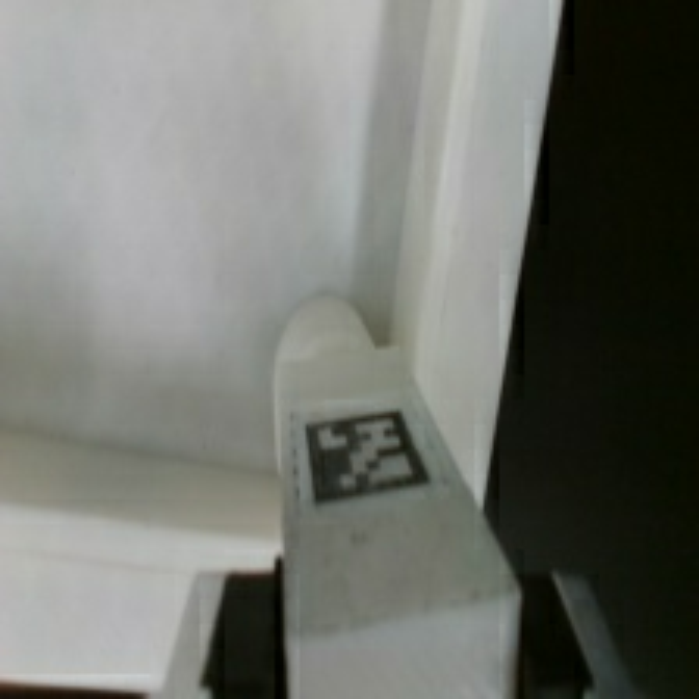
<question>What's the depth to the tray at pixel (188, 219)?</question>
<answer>Looking through the camera, the tray at pixel (188, 219) is about 14.0 cm away.</answer>
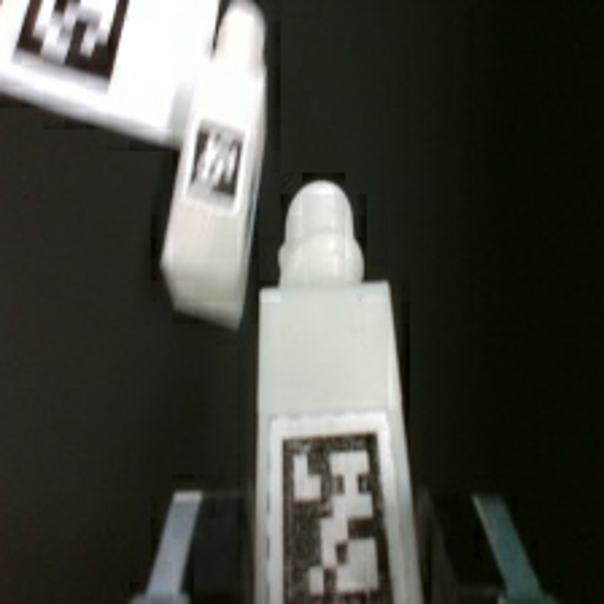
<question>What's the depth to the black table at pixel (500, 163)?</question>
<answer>Looking through the camera, the black table at pixel (500, 163) is about 23.4 cm away.</answer>
